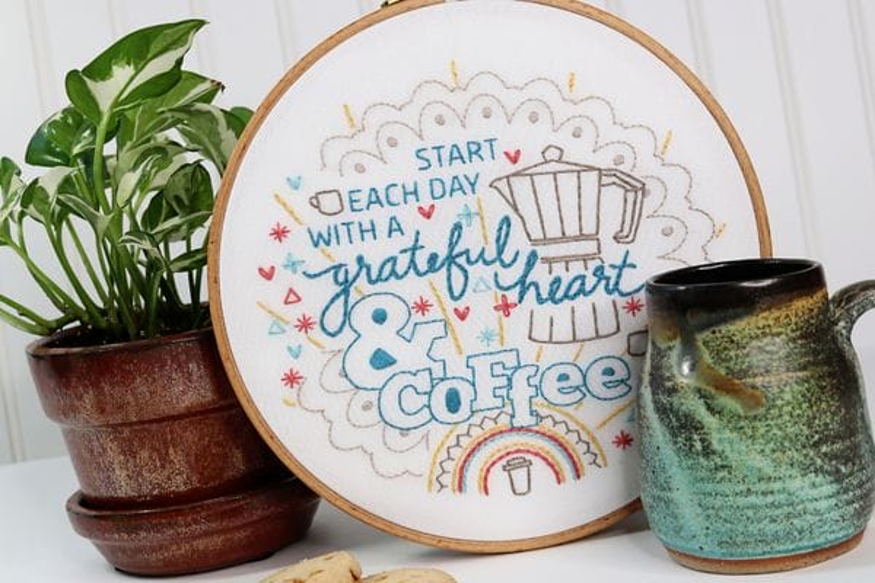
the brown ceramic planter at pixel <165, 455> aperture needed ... 8.4 centimetres
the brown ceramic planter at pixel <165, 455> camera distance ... 93.5 centimetres
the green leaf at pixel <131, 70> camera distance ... 92.1 centimetres
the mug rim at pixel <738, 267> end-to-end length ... 6.7 centimetres
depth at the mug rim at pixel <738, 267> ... 89.7 centimetres
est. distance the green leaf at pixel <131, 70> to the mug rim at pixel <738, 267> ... 25.4 centimetres
